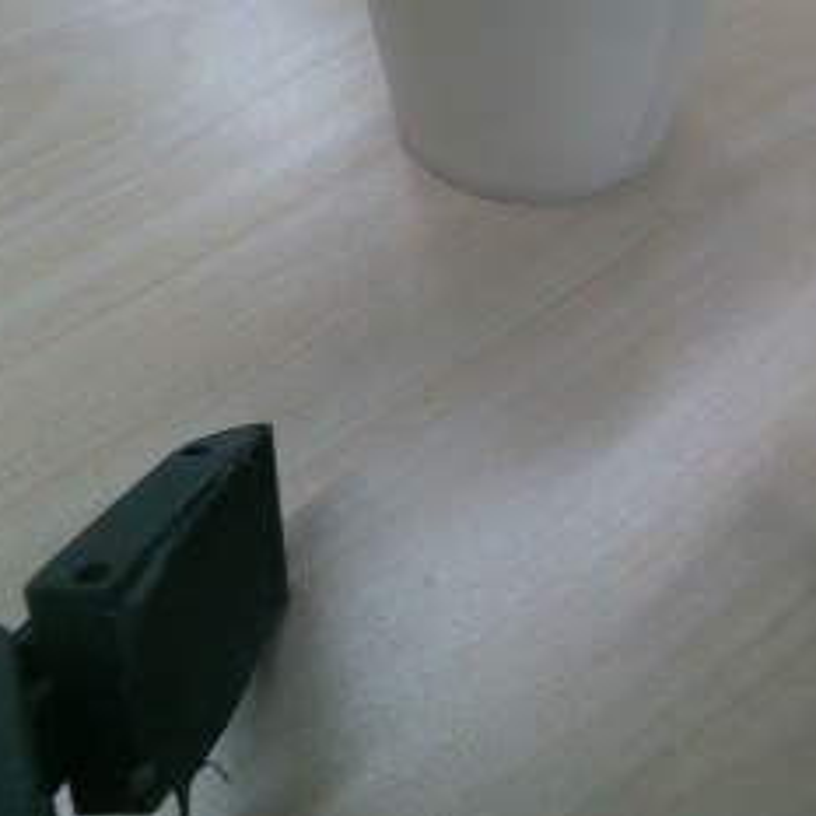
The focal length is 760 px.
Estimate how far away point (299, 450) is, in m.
0.120
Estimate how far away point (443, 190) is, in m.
0.145
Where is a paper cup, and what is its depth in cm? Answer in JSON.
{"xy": [537, 82], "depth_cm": 11.8}
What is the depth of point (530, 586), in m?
0.110
